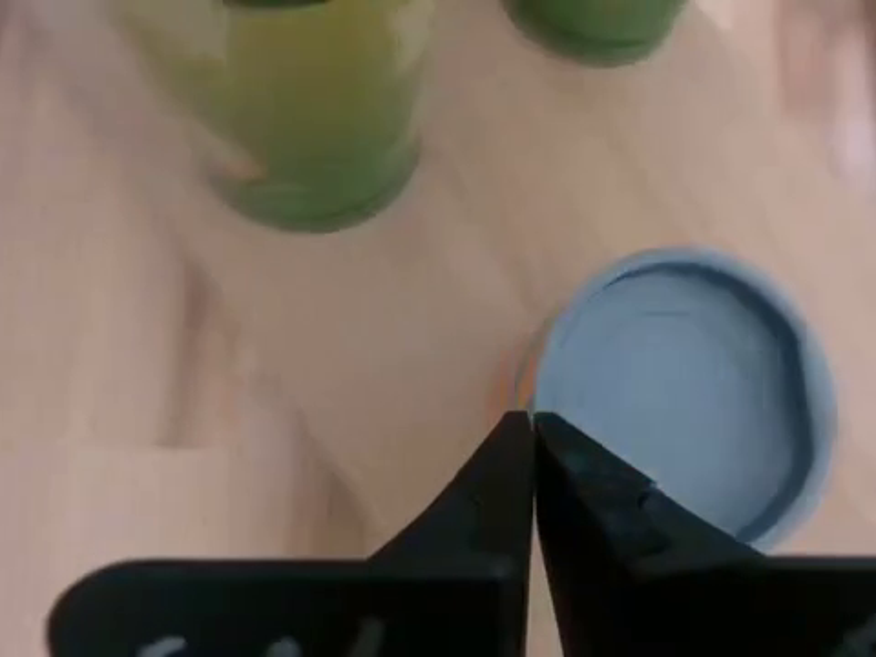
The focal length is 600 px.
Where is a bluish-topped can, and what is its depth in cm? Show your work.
Position in the image: (687, 395)
Endpoints: (571, 300), (827, 459)
Span in the image = √((827 - 571)² + (459 - 300)²) = 301 px
True span ≈ 7.3 cm
Distance from the camera = focal length × true span / span in the image = 600 × 7.3 / 301 = 14.6 cm
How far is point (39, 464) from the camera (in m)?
0.19
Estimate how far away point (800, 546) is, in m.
0.18
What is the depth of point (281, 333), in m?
0.17
